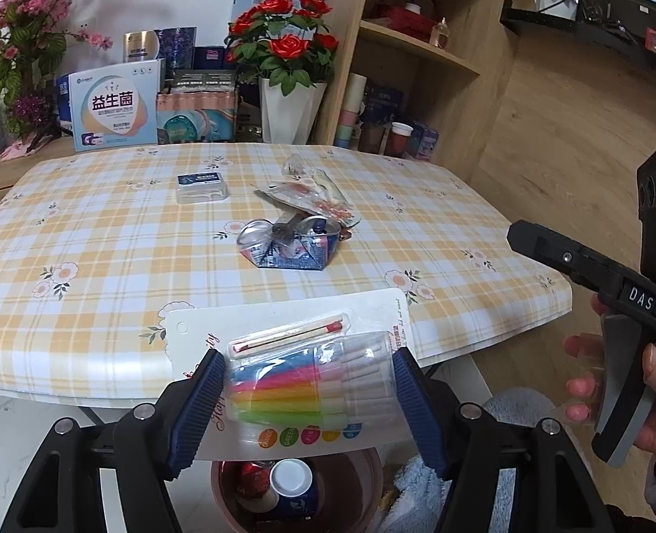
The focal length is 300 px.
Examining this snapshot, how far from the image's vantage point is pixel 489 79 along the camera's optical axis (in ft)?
2.26

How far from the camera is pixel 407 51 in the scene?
32.92 inches

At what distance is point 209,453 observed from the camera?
0.11 meters

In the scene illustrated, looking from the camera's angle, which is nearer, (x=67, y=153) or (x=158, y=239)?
(x=158, y=239)

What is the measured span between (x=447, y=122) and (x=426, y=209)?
1.646ft

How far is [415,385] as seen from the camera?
3.54 inches

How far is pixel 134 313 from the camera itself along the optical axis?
0.25 metres

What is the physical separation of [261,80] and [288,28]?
189 millimetres

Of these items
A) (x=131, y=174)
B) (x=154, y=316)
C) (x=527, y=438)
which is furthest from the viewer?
(x=131, y=174)

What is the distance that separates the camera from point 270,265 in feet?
1.12

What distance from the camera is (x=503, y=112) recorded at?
0.76m

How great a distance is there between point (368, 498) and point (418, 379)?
426 mm

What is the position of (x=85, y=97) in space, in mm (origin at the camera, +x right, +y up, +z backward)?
(-617, 451, -490)

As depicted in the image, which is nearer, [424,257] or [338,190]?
[424,257]

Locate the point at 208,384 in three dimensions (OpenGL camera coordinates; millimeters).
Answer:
(-40, -40, -90)

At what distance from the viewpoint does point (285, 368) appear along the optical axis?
0.381 ft

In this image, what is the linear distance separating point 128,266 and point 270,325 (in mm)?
269

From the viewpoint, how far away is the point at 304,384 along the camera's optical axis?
0.11 meters

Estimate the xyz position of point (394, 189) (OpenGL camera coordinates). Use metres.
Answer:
(0.143, 0.164, -0.617)

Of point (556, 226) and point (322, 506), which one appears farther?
point (556, 226)

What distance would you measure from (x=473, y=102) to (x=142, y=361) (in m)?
1.00

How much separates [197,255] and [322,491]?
55.7 centimetres

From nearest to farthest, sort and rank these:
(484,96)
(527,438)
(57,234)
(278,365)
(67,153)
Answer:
(527,438)
(278,365)
(57,234)
(67,153)
(484,96)
